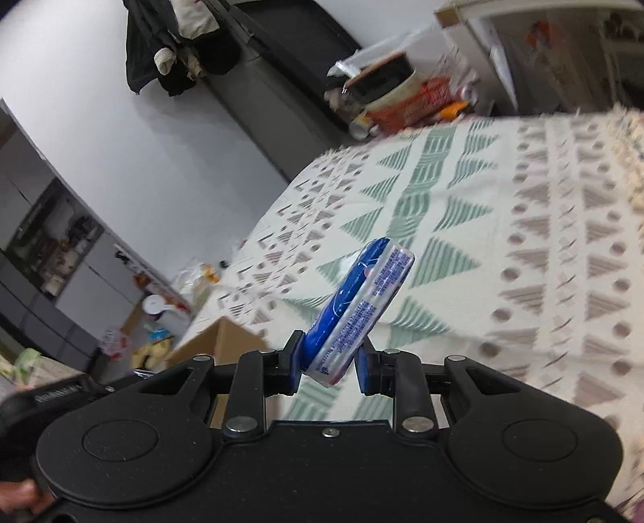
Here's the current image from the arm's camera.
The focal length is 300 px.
As for point <515, 326> and point <107, 272>, the farther away is point <107, 272>.
Out of point <569, 136> and point <201, 169>, the one further from the camera is point <201, 169>.
The distance from point <510, 202> to point <569, 136> is 6.7 inches.
